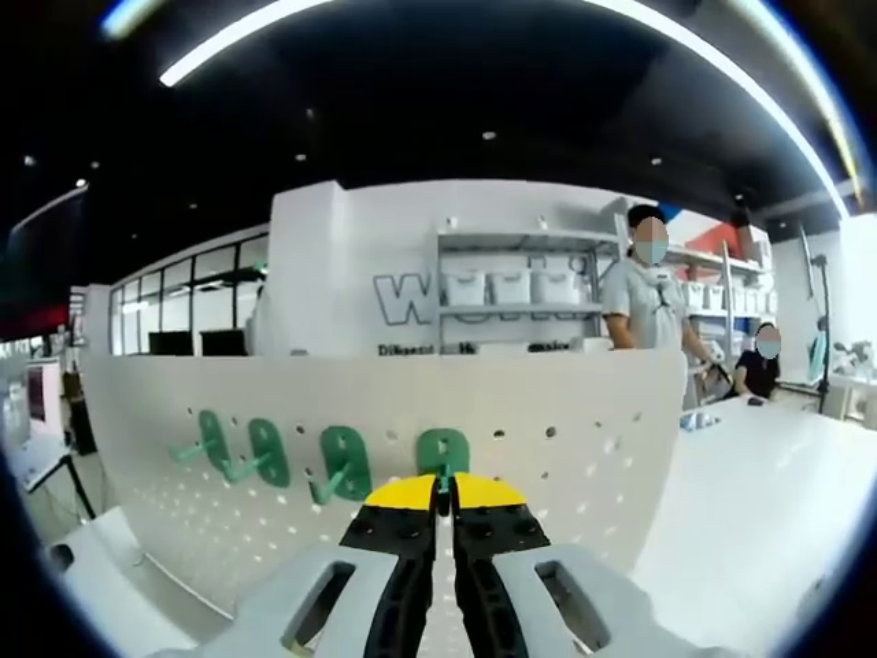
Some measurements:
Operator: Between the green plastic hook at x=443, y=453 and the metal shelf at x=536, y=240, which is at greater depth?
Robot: the metal shelf
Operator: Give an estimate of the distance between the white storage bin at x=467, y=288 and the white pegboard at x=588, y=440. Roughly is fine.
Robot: approx. 190 centimeters
